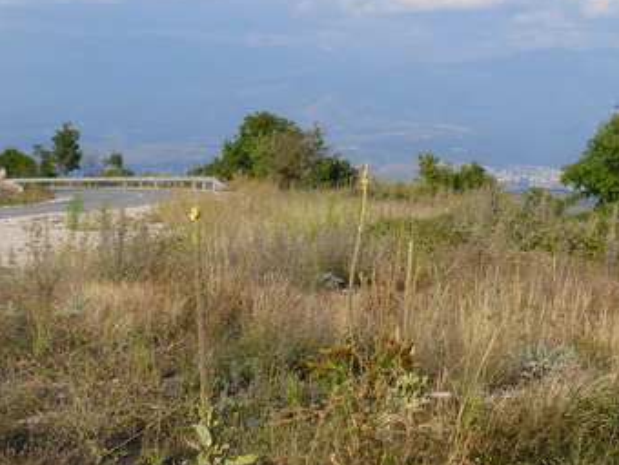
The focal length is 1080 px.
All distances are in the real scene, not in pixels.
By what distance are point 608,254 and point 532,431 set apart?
441 centimetres

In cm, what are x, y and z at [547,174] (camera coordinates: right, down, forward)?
(427, -104, 1906)

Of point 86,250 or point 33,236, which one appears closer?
point 86,250

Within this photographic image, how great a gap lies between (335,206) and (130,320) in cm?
627

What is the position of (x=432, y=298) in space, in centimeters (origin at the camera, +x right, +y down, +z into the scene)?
(80, 43, 702)

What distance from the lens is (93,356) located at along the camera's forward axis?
6774 mm

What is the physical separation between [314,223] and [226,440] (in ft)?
22.7

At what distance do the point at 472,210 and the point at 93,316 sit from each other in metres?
5.83

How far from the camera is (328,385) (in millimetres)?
5611

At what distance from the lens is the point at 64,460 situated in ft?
15.9

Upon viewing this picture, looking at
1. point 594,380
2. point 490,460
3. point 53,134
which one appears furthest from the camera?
point 53,134

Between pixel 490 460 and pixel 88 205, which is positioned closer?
pixel 490 460

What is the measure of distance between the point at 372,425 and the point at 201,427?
837 millimetres

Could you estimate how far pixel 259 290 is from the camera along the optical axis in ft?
24.8

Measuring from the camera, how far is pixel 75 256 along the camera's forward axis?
958cm

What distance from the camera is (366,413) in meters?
4.84

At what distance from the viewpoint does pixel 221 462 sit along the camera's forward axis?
424 centimetres

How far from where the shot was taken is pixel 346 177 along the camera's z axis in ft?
78.3

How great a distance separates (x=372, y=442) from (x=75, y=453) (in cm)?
139

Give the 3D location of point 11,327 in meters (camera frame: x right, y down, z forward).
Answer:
(-2.02, 0.64, 7.72)

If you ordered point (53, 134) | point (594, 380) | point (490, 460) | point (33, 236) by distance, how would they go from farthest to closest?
point (53, 134)
point (33, 236)
point (594, 380)
point (490, 460)

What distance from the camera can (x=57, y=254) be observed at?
1051cm

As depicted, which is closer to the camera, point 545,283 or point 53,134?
point 545,283
